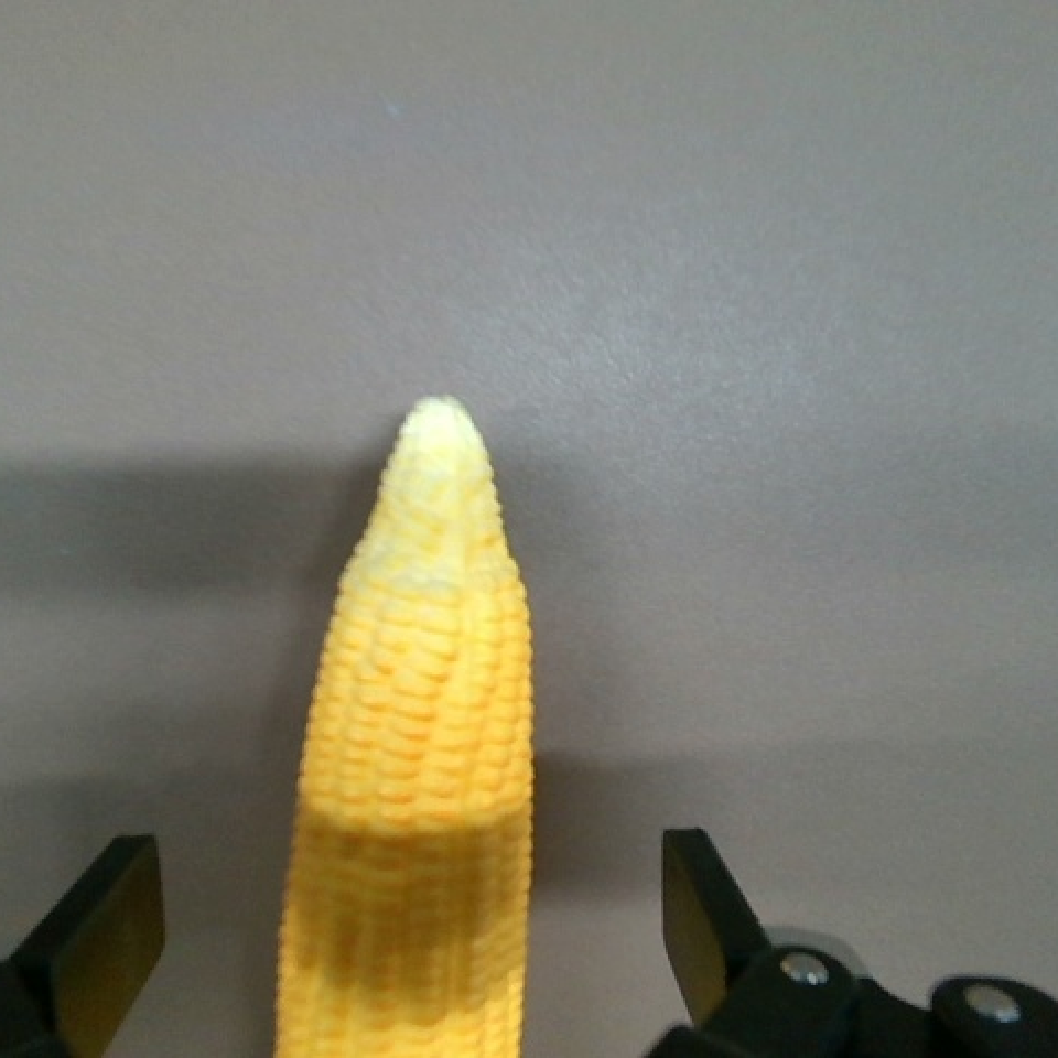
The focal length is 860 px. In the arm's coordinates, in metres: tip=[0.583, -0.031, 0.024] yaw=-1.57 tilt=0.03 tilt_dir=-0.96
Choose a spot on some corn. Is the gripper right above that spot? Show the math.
Corn: at (404, 931)
Where the gripper would land: (414, 842)
Gap right in the picture ~ -0.001 m
Gap up in the picture ~ -0.003 m
Picture right, in the arm's axes = (cos(yaw), sin(yaw)) = (cos(-1.57), sin(-1.57)) = (0.001, -1.000)
Picture up, in the arm's axes = (-sin(yaw), cos(yaw)) = (1.000, 0.001)
Move = gap right * picture right + gap up * picture up = -0.001 * (0.001, -1.000) + (-0.003) * (1.000, 0.001) = (-0.003, 0.001) m
Target = tip + move = (0.583, -0.031) + (-0.003, 0.001) = (0.580, -0.030) m
Distance to move = sqrt((-0.003)**2 + 0.001**2) = 0.003 m
Lined up (within 0.02 m)? 0.003 < 0.02, so yes
